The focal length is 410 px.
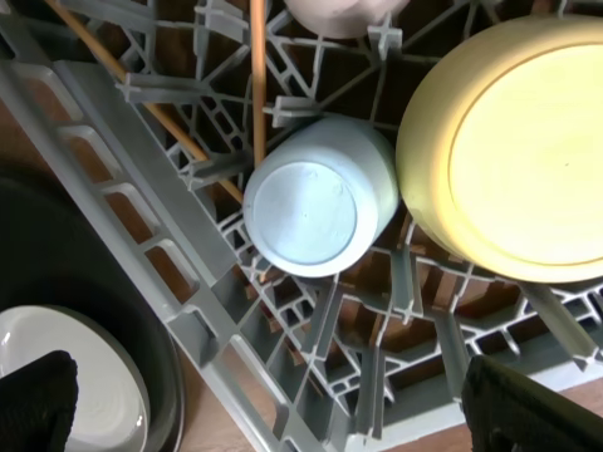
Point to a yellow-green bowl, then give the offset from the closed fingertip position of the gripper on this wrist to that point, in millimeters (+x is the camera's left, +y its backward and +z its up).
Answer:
(549, 138), offset (-100, -64, 67)

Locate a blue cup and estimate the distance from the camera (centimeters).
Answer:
(308,210), 17.1 centimeters

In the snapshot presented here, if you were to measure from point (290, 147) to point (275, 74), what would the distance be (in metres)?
0.096

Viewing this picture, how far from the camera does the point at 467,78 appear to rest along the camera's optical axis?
0.521ft

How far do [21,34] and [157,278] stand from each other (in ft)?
0.518

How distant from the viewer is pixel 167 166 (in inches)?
10.59

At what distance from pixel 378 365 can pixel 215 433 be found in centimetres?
18.4

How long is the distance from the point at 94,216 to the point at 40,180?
166mm

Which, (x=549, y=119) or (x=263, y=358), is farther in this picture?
(x=263, y=358)

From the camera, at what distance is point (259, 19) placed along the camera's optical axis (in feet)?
0.638

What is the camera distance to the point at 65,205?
0.315 meters

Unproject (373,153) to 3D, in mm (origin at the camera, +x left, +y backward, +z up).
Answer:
(-31, -182, 32)

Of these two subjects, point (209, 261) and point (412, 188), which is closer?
point (412, 188)

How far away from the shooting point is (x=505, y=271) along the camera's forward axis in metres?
0.179

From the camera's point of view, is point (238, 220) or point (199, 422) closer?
point (238, 220)

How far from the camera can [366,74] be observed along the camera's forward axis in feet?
0.765

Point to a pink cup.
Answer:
[334, 10]

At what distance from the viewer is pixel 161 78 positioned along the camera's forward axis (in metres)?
0.218

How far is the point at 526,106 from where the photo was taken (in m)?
0.157

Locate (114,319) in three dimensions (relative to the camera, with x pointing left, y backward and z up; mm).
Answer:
(164, -345, -82)
